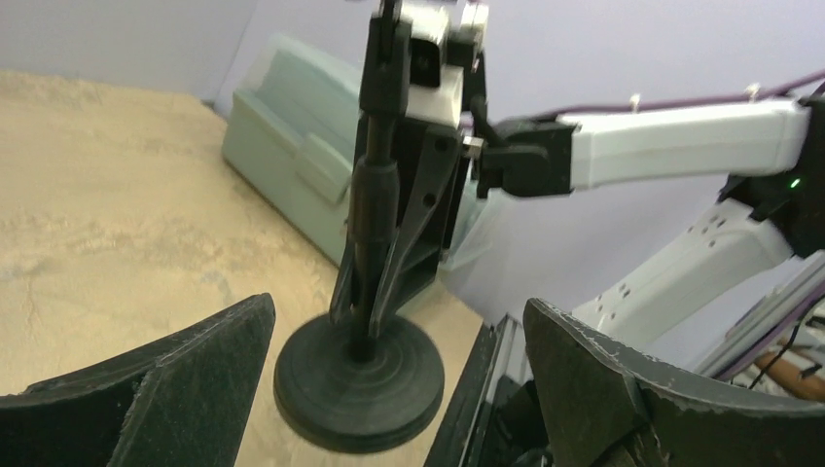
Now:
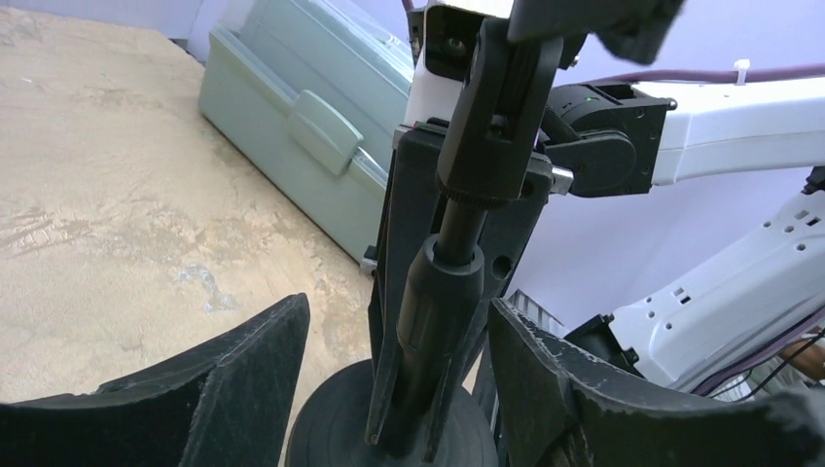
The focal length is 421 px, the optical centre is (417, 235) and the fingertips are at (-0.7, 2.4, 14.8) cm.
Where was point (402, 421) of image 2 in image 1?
[361, 326]
